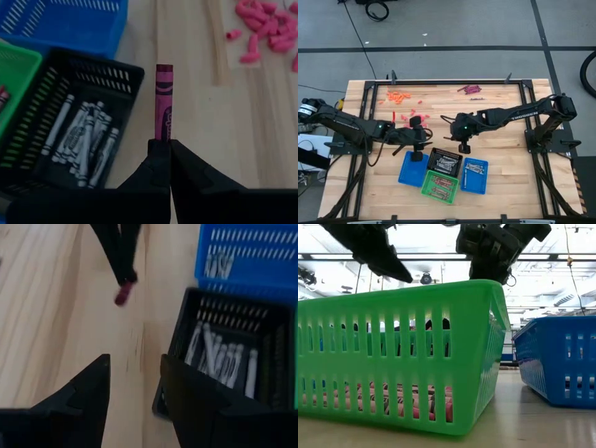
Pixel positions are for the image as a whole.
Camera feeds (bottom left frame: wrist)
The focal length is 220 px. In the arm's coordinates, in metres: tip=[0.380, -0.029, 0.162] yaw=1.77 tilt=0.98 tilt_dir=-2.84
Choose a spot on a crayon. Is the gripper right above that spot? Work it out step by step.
Crayon: at (123, 294)
Where the gripper would land: (151, 431)
Gap right in the picture ~ -0.009 m
Gap up in the picture ~ 0.066 m
Picture right, in the arm's axes = (cos(yaw), sin(yaw)) = (cos(1.77), sin(1.77)) = (-0.198, 0.980)
Picture up, in the arm's axes = (-sin(yaw), cos(yaw)) = (-0.980, -0.198)
Move = gap right * picture right + gap up * picture up = -0.009 * (-0.198, 0.980) + 0.066 * (-0.980, -0.198) = (-0.063, -0.022) m
Target = tip + move = (0.380, -0.029) + (-0.063, -0.022) = (0.317, -0.051) m
Length of the move = sqrt((-0.063)**2 + (-0.022)**2) = 0.067 m
Lined up (within 0.02 m)? 0.067 >= 0.02, so no
